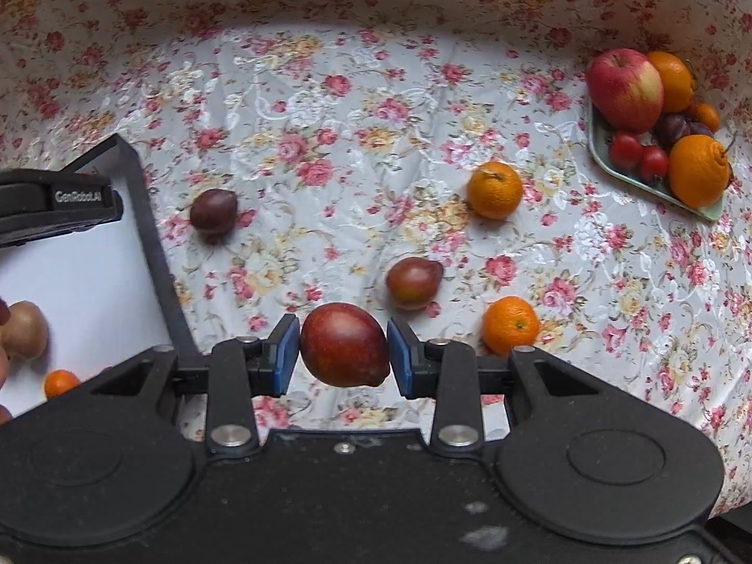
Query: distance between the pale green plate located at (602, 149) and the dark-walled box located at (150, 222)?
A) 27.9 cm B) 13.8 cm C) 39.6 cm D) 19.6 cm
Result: C)
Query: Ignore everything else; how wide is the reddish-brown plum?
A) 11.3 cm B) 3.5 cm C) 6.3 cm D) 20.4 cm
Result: B)
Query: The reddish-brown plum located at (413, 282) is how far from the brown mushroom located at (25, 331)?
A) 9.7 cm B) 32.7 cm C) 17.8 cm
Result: B)
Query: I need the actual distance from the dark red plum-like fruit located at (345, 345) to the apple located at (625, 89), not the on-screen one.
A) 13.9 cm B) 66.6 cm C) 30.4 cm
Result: C)
